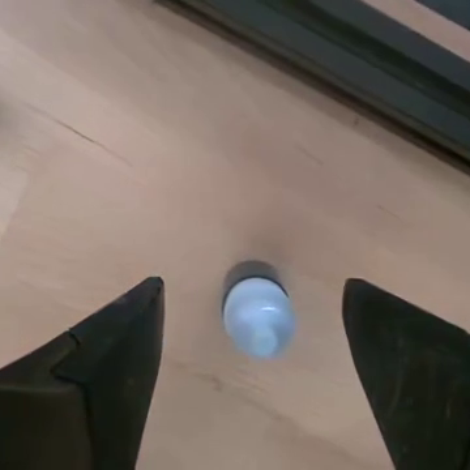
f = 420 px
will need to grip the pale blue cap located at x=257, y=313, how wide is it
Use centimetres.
Side to side, the width of the pale blue cap located at x=257, y=313 is about 1.8 centimetres.
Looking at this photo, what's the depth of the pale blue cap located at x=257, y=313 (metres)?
In this image, the depth of the pale blue cap located at x=257, y=313 is roughly 0.099 metres.
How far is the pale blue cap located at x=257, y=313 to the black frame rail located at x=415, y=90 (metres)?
Between the pale blue cap located at x=257, y=313 and the black frame rail located at x=415, y=90, the distance is 0.076 metres.
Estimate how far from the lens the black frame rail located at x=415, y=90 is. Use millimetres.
Along the camera's viewing axis, the black frame rail located at x=415, y=90 is 117 millimetres out.
